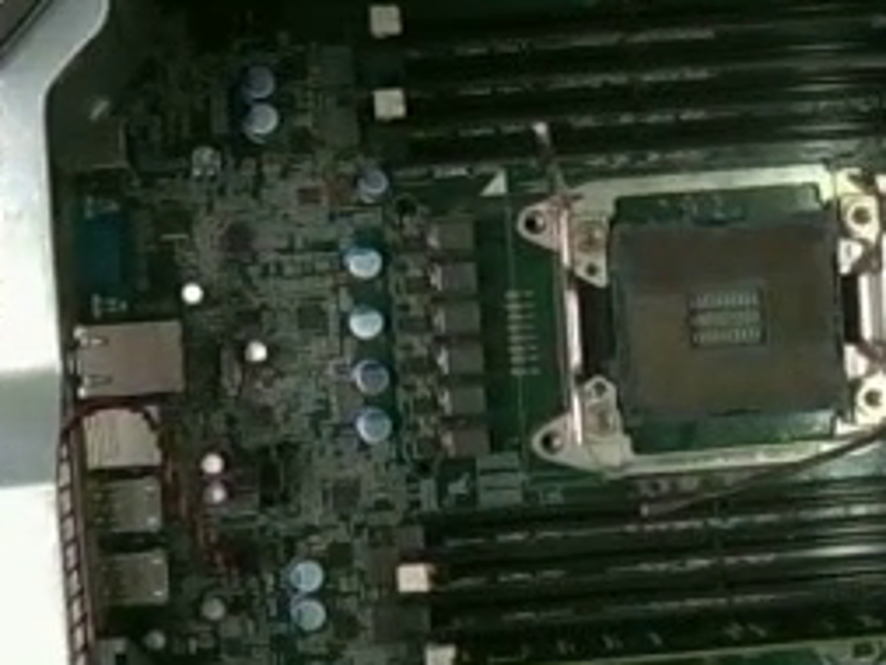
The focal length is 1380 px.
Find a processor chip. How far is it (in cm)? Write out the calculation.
Position in the image: (726, 306)
Endpoints: (618, 323), (838, 311)
Size in pixels = sqrt((838 - 618)^2 + (323 - 311)^2) = 220 px
Real size ≈ 5.6 cm
Depth = focal length * real size / size in pixels = 1380 * 5.6 / 220 = 35.1 cm
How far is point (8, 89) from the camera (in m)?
0.215
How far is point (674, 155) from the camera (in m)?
0.350
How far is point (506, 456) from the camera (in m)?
0.352
